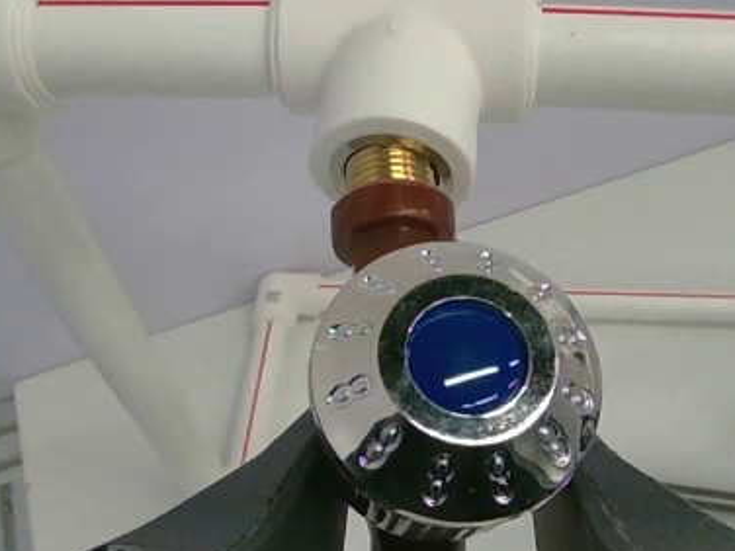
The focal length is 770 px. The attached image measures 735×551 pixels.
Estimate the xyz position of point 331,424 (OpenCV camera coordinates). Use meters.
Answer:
(-0.005, 0.020, 0.100)

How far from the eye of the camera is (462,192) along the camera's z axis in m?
0.179

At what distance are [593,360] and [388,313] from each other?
1.18 inches

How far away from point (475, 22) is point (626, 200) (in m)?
0.518

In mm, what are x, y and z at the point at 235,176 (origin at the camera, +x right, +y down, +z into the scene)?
(-87, -65, 531)

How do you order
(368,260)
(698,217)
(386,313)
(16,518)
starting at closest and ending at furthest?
(386,313) → (368,260) → (16,518) → (698,217)

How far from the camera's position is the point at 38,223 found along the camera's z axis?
0.260 m

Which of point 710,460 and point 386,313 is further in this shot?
point 710,460

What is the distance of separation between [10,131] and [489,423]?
18.4 centimetres

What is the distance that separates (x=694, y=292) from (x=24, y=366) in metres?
0.522

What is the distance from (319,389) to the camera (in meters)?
0.103

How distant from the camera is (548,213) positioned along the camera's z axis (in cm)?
65.6

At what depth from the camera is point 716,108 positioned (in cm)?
18.1

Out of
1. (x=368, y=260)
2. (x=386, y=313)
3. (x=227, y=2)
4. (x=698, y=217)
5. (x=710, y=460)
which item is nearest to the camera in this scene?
(x=386, y=313)

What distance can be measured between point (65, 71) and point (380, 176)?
91 mm

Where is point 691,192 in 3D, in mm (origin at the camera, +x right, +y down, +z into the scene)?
(286, -74, 655)

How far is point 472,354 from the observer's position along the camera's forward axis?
0.335ft

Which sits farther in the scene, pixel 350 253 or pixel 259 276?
pixel 259 276

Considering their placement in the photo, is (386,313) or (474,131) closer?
(386,313)

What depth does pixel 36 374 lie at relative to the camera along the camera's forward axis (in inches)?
24.14

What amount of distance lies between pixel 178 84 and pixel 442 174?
2.93 inches

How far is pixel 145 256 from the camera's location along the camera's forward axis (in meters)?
0.561

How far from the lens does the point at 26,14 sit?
20.1 centimetres
